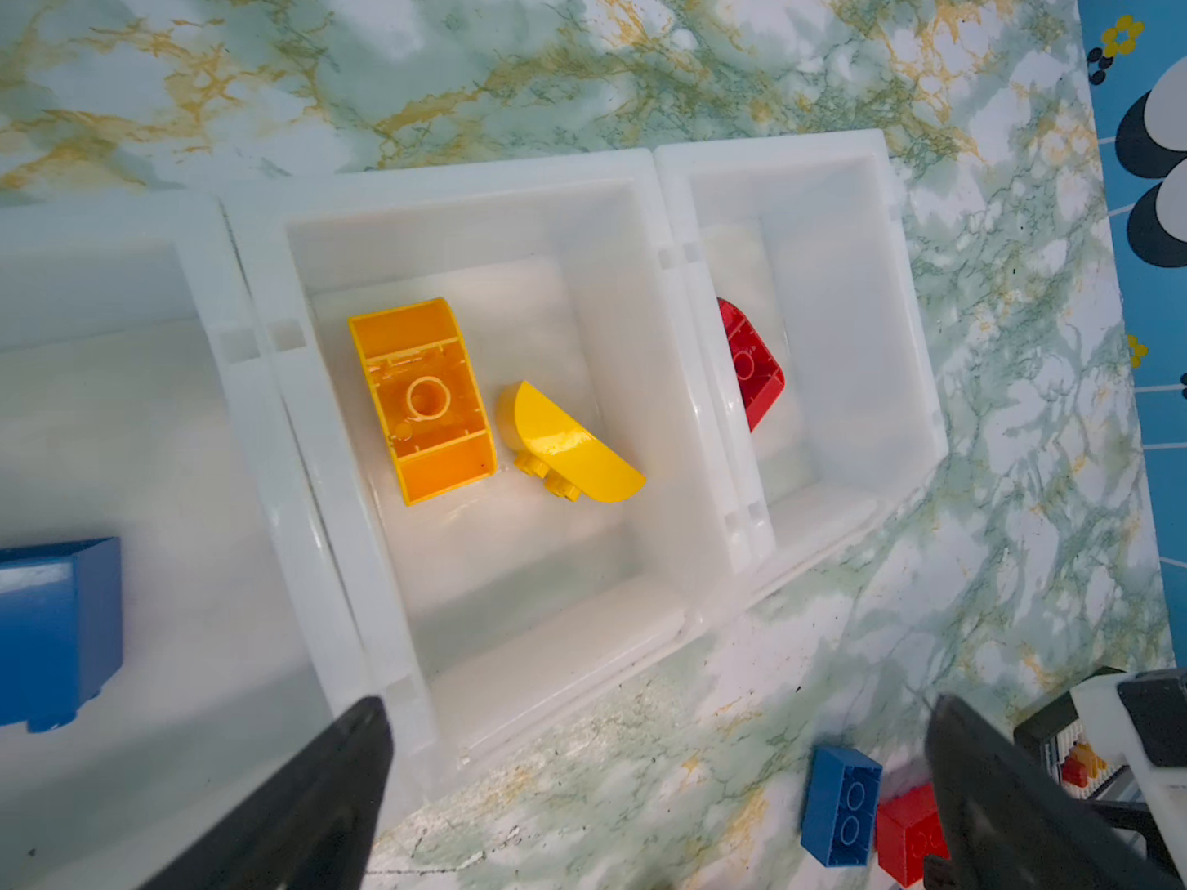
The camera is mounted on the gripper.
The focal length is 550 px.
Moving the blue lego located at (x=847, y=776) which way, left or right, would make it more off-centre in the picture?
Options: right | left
right
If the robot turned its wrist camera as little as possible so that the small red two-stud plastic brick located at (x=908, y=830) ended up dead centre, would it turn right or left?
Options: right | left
right
